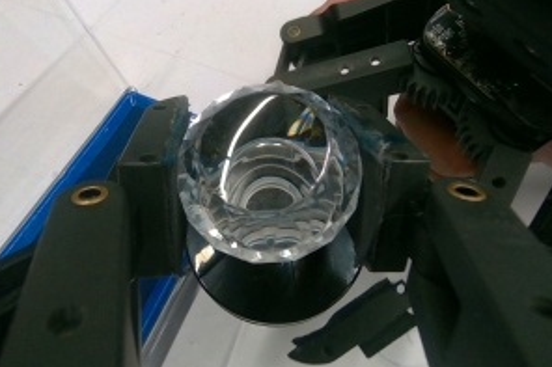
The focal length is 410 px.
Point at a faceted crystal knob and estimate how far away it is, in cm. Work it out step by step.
Position in the image: (267, 151)
Endpoints: (269, 84), (269, 261)
Apparent span = 261 − 84 = 177 px
Actual span ≈ 4.2 cm
Depth = focal length × actual span / apparent span = 410 × 4.2 / 177 = 9.7 cm
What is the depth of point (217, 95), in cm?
26.6
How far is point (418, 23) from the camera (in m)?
0.14
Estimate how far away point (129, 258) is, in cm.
6.5
